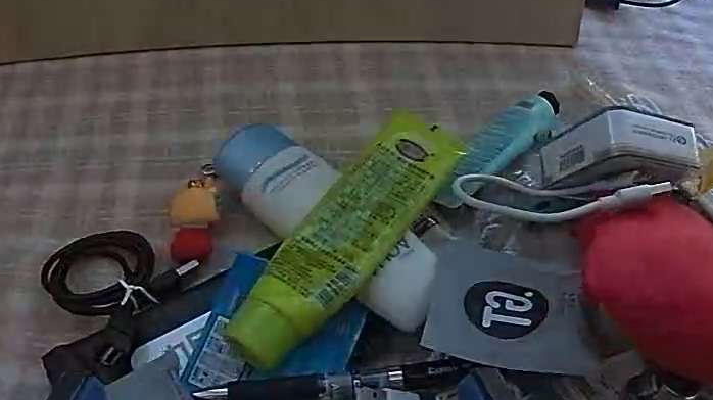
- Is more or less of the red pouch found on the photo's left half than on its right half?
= less
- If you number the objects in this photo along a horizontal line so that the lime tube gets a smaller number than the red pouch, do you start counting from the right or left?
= left
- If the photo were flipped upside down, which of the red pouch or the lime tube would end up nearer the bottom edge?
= the lime tube
